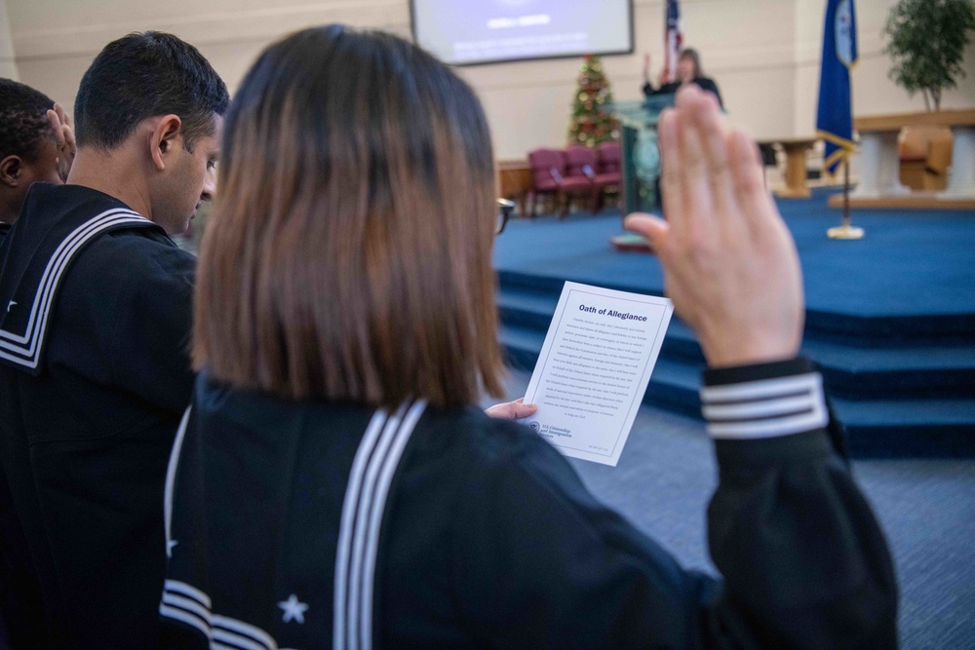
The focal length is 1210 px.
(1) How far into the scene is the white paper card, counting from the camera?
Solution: Roughly 1.44 m.
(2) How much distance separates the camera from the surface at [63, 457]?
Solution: Close to 1.46 m.
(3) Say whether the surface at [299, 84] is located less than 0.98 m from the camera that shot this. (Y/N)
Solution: N
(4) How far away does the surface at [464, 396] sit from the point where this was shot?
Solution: Roughly 1.26 m.
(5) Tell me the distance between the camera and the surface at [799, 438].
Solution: Roughly 1.21 m from the viewpoint.
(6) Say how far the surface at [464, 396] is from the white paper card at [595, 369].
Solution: I'd say 0.23 m.
